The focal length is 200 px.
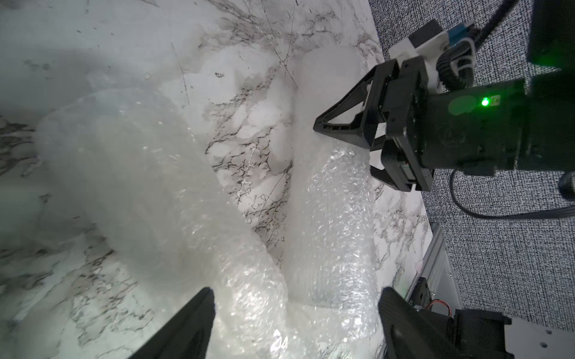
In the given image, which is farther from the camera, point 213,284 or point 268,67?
point 268,67

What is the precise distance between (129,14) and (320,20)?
27.7cm

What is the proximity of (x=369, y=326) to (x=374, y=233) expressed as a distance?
21.1 cm

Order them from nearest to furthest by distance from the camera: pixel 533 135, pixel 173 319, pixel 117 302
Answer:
pixel 173 319, pixel 533 135, pixel 117 302

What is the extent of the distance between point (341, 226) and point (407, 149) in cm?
7.7

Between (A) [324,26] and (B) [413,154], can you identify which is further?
(A) [324,26]

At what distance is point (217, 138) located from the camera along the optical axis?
19.4 cm

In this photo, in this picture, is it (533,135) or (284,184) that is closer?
(533,135)

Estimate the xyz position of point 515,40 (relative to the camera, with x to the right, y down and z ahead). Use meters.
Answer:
(0.425, -0.257, 0.386)

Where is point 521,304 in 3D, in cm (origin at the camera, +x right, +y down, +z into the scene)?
(58.4, 29.2, 51.4)

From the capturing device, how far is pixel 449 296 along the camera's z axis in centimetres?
54.0

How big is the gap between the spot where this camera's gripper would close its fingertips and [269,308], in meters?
0.049

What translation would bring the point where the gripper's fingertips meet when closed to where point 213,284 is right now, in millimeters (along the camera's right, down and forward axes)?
(-46, 4, 20)

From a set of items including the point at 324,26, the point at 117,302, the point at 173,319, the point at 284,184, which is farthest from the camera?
the point at 324,26

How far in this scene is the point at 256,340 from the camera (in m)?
0.128

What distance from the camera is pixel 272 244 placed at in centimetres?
21.8

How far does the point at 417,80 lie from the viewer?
142mm

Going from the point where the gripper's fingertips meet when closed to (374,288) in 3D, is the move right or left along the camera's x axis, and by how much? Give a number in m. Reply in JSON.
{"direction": "right", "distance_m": 0.068}

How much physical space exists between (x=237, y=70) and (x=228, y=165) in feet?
0.330

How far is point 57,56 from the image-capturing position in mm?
133

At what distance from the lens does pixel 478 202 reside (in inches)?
19.96

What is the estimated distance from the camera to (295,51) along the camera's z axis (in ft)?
0.925

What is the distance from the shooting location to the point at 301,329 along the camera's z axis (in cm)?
15.8

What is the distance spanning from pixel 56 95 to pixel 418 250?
583mm

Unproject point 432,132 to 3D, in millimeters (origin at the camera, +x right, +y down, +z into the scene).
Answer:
(100, -34, 145)

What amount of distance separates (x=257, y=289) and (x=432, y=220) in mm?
637

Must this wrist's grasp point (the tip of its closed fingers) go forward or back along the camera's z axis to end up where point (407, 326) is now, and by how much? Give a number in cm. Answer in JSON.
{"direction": "back", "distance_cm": 2.4}
